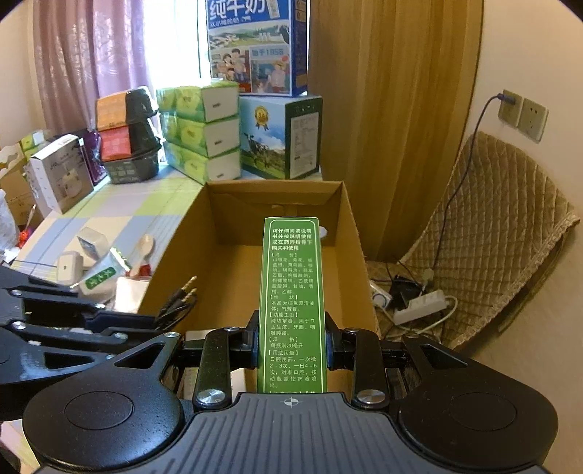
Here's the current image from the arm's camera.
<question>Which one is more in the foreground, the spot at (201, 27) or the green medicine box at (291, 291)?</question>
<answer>The green medicine box at (291, 291).</answer>
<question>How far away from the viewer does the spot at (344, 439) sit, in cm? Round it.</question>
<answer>~4 cm.</answer>
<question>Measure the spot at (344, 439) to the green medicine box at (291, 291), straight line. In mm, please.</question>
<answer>~76 mm.</answer>
